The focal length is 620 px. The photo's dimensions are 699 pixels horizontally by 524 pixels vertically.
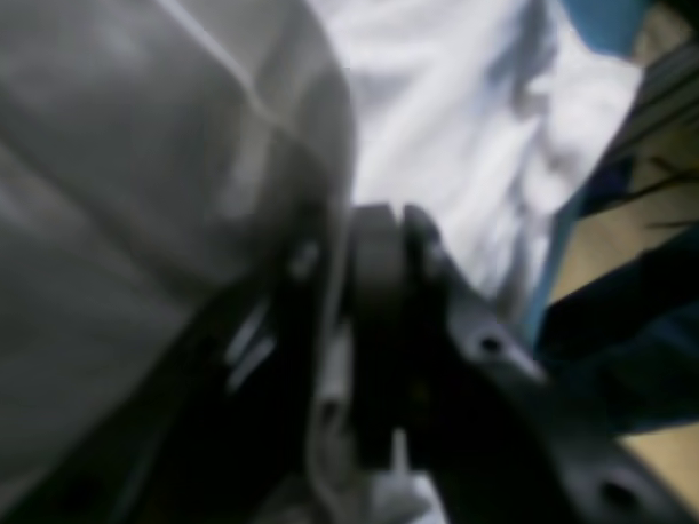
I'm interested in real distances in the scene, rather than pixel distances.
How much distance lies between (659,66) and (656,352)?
335 mm

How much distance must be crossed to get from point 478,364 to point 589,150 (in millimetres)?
259

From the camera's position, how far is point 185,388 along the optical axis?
0.245 ft

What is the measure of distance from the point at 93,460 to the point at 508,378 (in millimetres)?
48

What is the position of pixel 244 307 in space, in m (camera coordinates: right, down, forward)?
(-0.015, 0.007, 0.090)

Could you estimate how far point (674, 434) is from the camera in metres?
1.502

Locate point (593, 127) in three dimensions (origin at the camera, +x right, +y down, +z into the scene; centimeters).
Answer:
(12.3, -6.8, 31.7)

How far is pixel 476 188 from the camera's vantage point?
22.8 centimetres

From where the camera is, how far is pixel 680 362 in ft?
2.382

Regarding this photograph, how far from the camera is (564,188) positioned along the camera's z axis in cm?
28.8

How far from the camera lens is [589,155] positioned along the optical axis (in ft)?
1.000

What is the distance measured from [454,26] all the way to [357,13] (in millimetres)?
39

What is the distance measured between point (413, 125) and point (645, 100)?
575 millimetres

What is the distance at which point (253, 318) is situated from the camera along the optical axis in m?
0.088

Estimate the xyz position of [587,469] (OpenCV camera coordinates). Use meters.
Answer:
(0.024, 0.021, 0.062)

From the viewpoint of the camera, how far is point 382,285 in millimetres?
100

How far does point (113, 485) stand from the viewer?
0.062 metres
